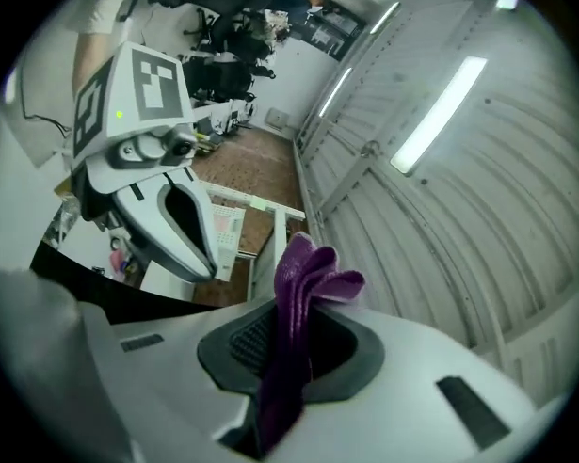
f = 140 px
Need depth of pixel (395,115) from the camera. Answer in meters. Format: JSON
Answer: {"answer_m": 1.01}
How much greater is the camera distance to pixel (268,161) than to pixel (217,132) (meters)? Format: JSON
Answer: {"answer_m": 0.73}
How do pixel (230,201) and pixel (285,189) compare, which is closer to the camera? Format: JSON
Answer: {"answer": "pixel (230,201)"}
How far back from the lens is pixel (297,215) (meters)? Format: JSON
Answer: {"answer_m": 0.80}
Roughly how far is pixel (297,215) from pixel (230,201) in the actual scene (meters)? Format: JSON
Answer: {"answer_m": 1.06}
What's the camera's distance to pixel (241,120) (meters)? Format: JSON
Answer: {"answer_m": 2.93}
